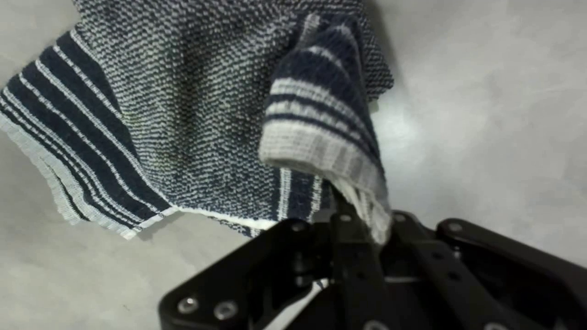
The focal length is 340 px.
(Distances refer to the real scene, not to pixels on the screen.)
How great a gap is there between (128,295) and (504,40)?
16.10 inches

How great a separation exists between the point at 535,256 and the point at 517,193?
0.617 feet

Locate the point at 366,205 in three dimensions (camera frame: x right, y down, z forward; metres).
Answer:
(0.030, 0.016, 0.139)

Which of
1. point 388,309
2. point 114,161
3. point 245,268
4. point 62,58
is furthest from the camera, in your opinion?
point 114,161

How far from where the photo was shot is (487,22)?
213 mm

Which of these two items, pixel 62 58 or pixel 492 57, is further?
pixel 62 58

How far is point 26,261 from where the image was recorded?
0.355 m

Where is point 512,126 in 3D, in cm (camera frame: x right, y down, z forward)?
(15.6, -2.9, 24.0)

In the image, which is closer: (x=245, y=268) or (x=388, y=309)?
(x=388, y=309)

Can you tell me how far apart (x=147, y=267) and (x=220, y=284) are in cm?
28.8

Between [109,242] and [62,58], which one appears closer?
[62,58]

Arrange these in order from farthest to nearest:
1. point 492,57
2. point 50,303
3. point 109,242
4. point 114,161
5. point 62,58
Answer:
point 50,303
point 109,242
point 114,161
point 62,58
point 492,57

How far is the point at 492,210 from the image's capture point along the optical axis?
0.271 metres

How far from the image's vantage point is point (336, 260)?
0.097 meters

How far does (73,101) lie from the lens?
25.5cm

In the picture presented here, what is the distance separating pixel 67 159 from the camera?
0.276m

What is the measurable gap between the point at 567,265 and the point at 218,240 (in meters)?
0.266

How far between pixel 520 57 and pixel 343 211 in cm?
17.8

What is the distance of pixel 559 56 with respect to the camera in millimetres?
217

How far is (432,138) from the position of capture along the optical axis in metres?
0.250

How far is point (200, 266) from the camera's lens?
0.331 meters

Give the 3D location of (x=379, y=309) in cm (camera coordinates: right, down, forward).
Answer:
(1.9, 3.1, 7.4)

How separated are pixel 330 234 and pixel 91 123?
22.8 cm
